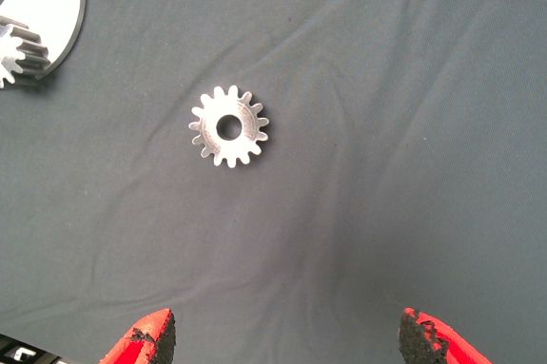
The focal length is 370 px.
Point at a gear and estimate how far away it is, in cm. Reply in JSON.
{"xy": [220, 106], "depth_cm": 23.8}
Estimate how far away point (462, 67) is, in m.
0.235
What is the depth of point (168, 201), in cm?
27.1
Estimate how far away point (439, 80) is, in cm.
23.8
